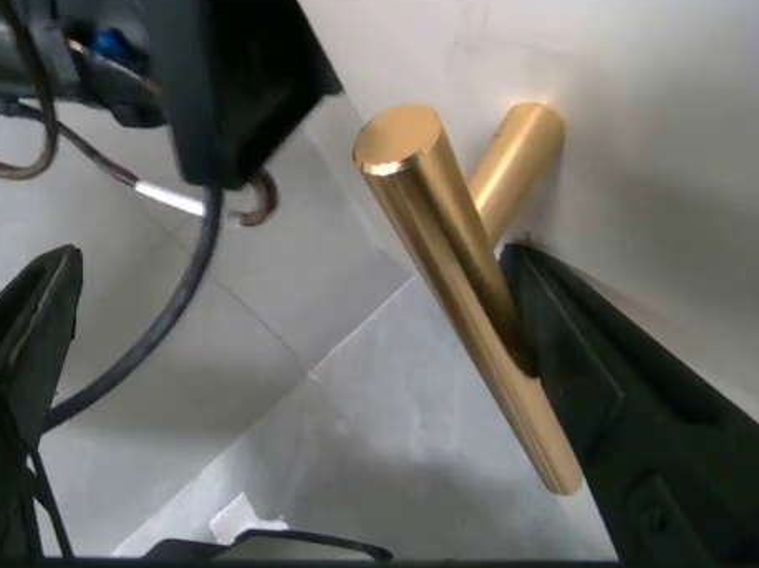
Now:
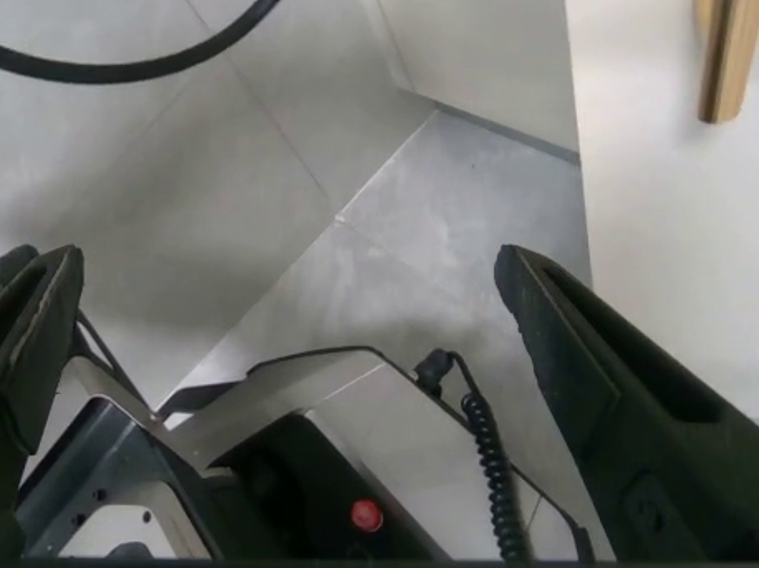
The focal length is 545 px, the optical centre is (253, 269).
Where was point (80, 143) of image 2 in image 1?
hidden
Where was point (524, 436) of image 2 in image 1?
out of view
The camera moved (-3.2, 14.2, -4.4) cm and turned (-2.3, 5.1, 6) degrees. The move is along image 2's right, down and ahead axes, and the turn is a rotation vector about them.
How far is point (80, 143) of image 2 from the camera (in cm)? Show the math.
In image 1: hidden, so can't triangulate
Estimated depth ≈ 69.6 cm
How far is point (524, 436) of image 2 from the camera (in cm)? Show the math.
In image 1: out of view, so can't triangulate
Estimated depth ≈ 65.2 cm
